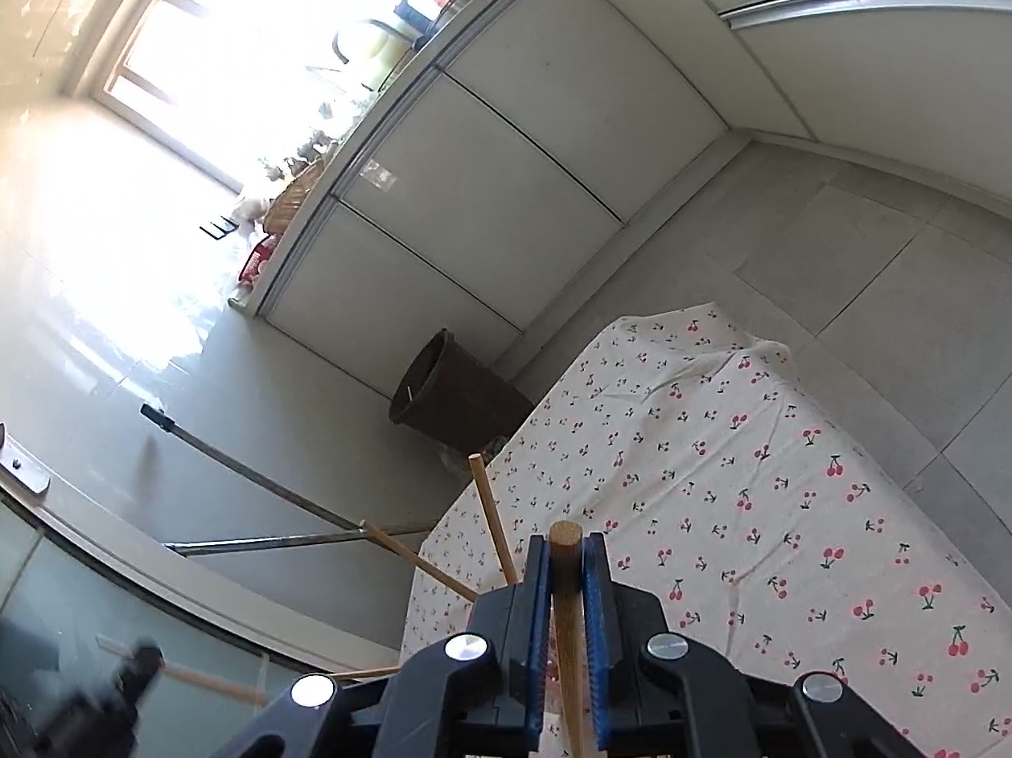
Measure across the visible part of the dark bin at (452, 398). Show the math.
Physical span ≈ 21.9 cm
Opposite edges: (429, 436), (488, 368)
Apparent span = √((488 - 429)² + (436 - 368)²) = 90 px
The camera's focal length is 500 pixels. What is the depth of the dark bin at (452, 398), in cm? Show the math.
Distance = focal length · physical span / apparent span = 500 · 21.9 / 90 = 121.7 cm
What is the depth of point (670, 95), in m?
1.023
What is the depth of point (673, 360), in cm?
50.2
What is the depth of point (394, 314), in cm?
125.1
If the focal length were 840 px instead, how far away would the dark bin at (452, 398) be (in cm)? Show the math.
Distance = focal length · physical span / apparent span = 840 · 21.9 / 90 = 204.4 cm
